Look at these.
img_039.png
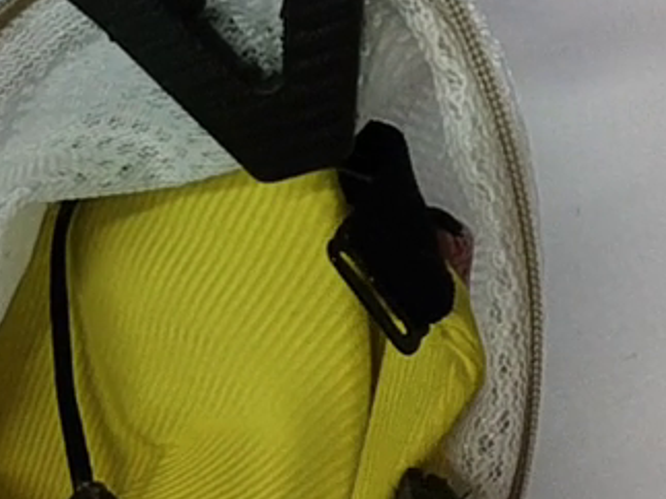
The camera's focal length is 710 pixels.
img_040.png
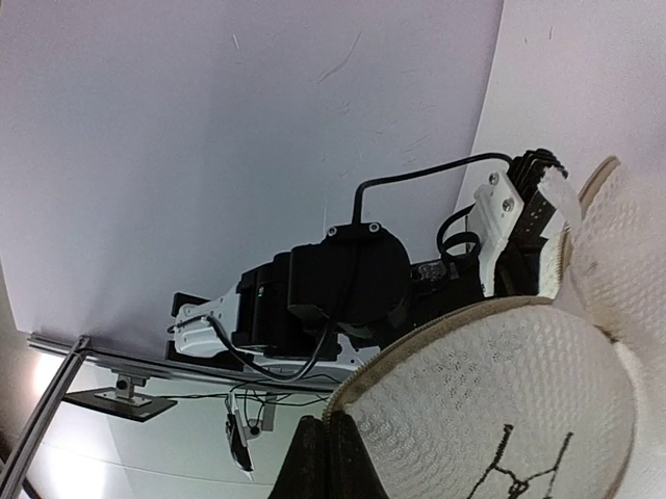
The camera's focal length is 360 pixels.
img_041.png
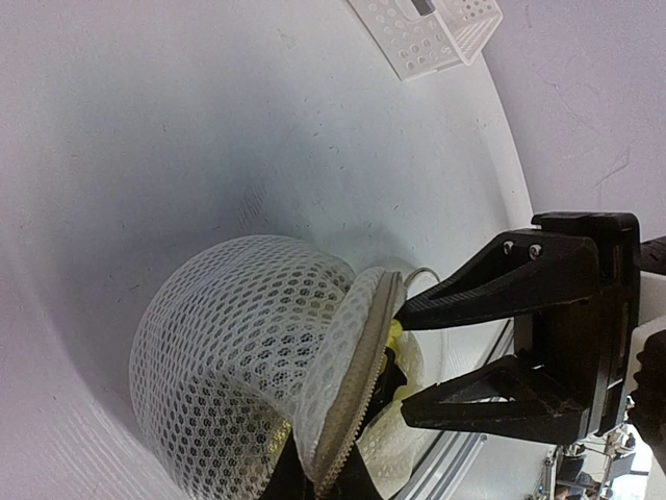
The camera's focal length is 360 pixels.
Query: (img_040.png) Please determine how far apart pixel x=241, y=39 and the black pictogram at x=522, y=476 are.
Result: Approximately 63 cm
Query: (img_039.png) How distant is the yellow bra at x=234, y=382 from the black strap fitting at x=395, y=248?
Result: Approximately 5 cm
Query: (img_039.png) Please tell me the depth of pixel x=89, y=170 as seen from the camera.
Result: Approximately 11 cm
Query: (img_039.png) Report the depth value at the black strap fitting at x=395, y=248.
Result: Approximately 10 cm
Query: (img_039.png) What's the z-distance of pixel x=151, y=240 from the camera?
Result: Approximately 13 cm
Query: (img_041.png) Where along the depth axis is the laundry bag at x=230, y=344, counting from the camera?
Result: Approximately 12 cm
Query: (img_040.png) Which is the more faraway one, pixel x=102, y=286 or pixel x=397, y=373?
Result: Pixel x=102, y=286
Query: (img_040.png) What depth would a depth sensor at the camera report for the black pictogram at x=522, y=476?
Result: Approximately 11 cm
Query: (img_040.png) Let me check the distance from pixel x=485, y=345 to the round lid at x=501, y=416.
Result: Approximately 3 cm
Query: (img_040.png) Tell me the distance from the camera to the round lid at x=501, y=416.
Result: Approximately 11 cm
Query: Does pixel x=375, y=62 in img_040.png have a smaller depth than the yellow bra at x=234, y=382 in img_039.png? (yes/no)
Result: No
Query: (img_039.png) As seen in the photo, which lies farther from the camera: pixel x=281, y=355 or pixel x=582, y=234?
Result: Pixel x=582, y=234
